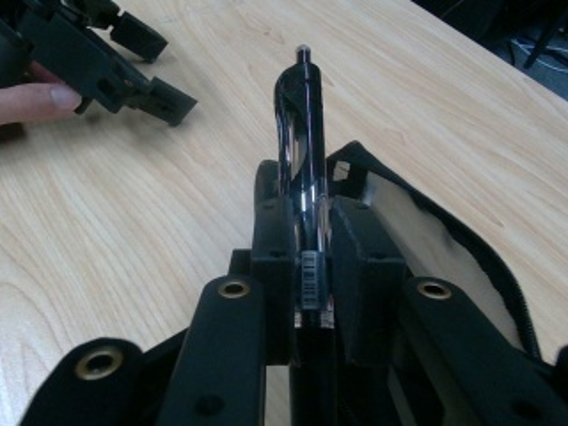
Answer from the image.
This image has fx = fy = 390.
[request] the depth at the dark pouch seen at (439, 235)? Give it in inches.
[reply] Looks like 7 in.
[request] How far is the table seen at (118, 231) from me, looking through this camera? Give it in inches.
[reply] The camera is 9 in from the table seen at (118, 231).
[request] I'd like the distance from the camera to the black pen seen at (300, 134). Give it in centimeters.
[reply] 12 cm.
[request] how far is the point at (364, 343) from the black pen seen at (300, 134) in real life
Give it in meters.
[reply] ~0.07 m
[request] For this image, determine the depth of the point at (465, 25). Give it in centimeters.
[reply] The point at (465, 25) sits about 135 cm away.
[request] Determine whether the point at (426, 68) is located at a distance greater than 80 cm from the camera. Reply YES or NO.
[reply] NO
